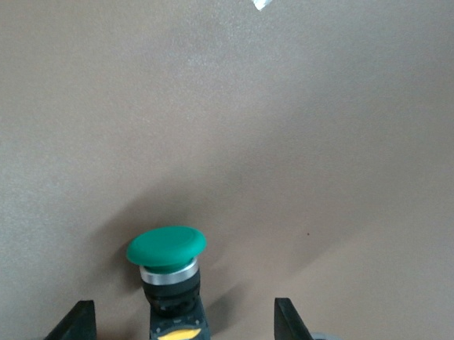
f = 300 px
how far should the hand go to the side and up or down to be in front of the green-capped button at pixel (168, 269)
Roughly is fine. Answer: 1 cm left and 3 cm up, then it's aligned.
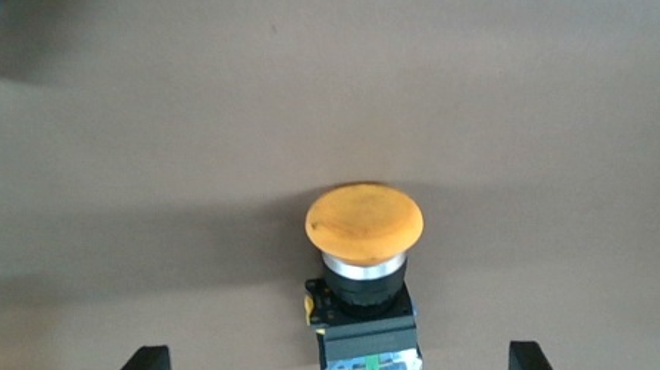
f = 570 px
how far should the hand go to the side and up or down to be in front of the yellow-capped button at pixel (362, 289)
Roughly is fine. Answer: 0 cm right and 1 cm up, then it's aligned.
